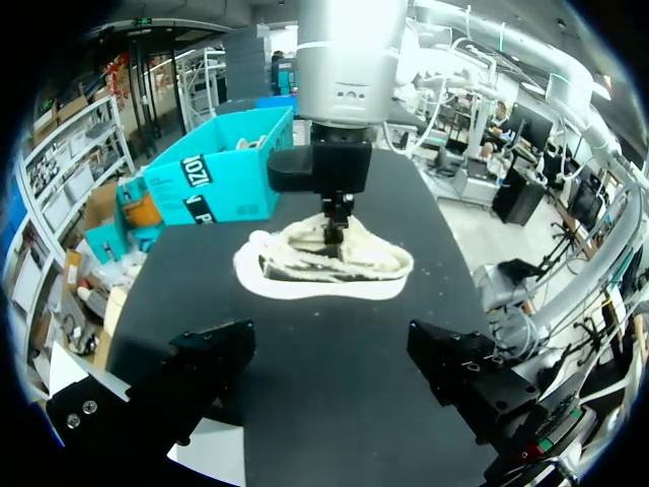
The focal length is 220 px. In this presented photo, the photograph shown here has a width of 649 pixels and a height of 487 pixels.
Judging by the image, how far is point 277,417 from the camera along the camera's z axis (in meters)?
0.196

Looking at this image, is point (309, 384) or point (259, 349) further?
point (259, 349)

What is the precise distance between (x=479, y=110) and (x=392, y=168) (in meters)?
1.839

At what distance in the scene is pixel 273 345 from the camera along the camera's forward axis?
262 mm

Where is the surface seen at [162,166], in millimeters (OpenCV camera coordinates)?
(-328, -161, 299)

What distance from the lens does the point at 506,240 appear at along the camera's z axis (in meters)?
1.466

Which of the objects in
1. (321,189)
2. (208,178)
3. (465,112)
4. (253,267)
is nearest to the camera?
(321,189)

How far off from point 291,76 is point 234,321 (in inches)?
65.25

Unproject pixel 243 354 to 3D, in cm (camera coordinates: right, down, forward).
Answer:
(-4.0, 4.9, 8.5)

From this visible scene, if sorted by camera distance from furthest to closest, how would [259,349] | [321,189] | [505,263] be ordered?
[505,263] → [259,349] → [321,189]

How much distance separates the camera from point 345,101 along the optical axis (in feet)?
0.485

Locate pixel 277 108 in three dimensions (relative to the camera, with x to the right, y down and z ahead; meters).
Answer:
(-0.170, -0.450, 0.560)

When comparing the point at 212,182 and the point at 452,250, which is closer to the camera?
the point at 212,182

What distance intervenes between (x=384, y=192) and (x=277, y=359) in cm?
43.7

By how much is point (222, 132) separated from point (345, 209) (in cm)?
64.2

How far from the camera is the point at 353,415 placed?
20.1 centimetres

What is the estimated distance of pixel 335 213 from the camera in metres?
0.249

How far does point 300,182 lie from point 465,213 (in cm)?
195.3

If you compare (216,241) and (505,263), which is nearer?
(216,241)

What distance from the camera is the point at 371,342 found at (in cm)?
26.9

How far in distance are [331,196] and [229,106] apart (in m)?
1.462

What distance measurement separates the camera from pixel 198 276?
327 millimetres

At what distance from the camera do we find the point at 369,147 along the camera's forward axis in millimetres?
196
